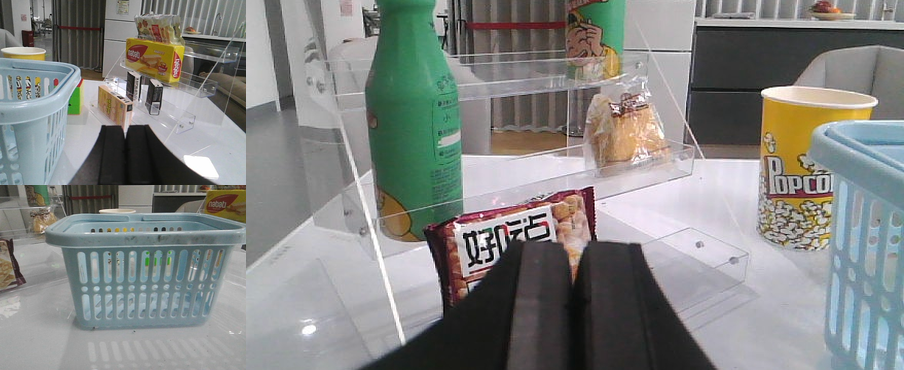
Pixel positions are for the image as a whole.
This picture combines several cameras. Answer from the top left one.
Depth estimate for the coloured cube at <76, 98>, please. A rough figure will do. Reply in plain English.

Measured from the camera, the coloured cube at <76, 98> is 56 cm away.

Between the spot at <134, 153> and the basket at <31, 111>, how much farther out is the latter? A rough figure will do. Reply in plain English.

Measured from the camera, the basket at <31, 111> sits behind the spot at <134, 153> by 12 cm.

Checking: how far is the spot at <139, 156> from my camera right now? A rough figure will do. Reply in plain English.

The distance from the camera to the spot at <139, 156> comes out to 9 cm.

